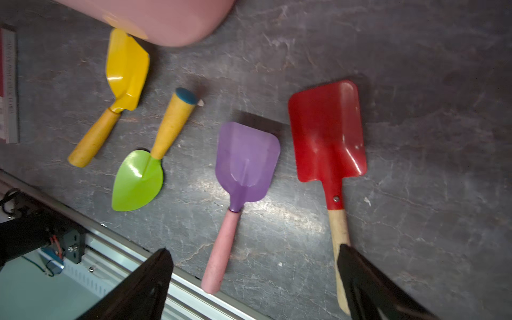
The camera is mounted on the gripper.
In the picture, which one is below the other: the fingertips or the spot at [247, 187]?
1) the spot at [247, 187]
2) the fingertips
2
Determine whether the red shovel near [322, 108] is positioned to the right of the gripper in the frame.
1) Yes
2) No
1
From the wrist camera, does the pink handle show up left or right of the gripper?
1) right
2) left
2
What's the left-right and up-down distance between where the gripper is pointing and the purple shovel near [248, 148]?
Left 0.7 cm / up 0.3 cm
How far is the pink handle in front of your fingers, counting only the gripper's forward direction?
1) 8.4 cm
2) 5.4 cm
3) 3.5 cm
1
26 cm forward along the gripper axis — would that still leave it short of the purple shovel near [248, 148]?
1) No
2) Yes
1
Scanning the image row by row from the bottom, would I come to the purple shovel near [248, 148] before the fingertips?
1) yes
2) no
2
